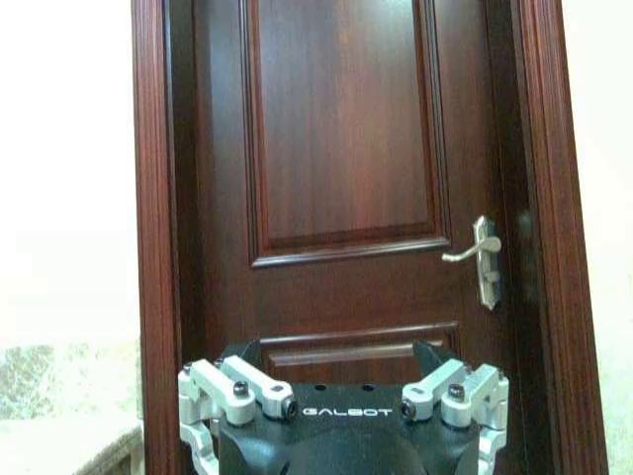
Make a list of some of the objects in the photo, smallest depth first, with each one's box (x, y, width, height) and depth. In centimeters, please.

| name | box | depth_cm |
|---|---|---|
| silver door handle | [442, 216, 59, 95] | 63.8 |
| dark brown wooden door | [194, 0, 328, 473] | 72.0 |

